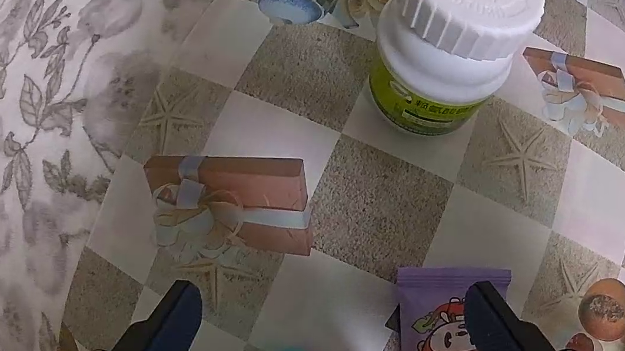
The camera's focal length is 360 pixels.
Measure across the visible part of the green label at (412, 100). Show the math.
Physical span: about 4.8 cm
Opposite edges: (369, 82), (463, 122)
Span in the image = sqrt((463 - 369)^2 + (122 - 82)^2) = 102 px
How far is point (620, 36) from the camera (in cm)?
20.0
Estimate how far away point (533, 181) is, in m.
0.184
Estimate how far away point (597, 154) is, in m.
0.185
